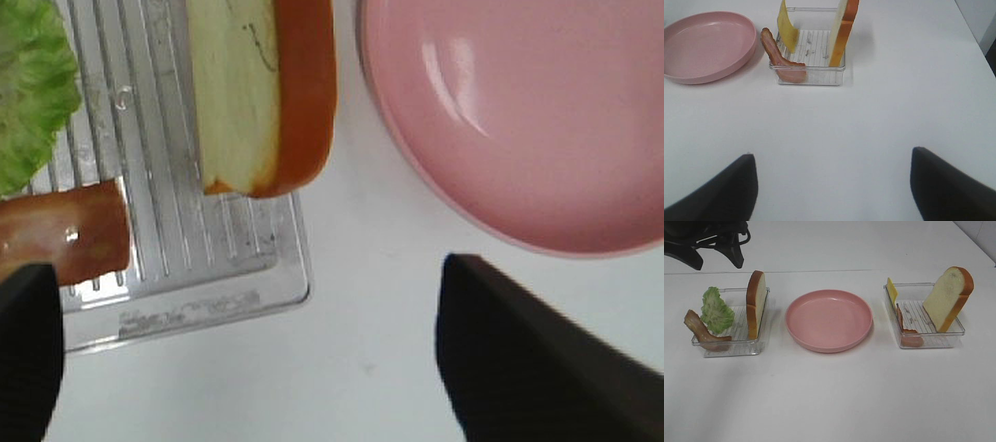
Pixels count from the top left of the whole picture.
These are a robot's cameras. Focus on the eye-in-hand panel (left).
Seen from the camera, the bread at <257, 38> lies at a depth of 20.5 centimetres.
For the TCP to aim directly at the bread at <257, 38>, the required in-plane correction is 0.5 centimetres to the right and 2.6 centimetres up.
